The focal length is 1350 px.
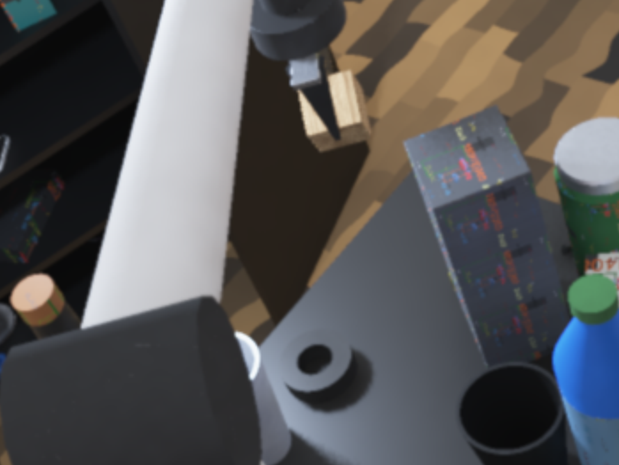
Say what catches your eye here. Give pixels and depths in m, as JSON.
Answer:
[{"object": "cup", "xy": [517, 421], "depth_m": 1.028}]

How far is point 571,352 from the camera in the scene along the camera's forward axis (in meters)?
0.88

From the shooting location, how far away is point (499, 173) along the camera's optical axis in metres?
0.96

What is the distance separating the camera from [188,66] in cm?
57.8

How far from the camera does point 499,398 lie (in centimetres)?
101.0

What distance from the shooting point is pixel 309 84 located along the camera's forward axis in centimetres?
100.1

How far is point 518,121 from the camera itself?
2342mm

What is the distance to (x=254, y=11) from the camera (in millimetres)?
1021

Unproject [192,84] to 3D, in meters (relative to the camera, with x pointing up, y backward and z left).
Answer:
(0.061, -0.563, 0.049)

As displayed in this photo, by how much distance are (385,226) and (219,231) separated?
2.517ft

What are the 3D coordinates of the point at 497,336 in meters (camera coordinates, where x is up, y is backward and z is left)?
(-0.082, -1.068, -0.148)

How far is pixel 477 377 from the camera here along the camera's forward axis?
0.99 meters
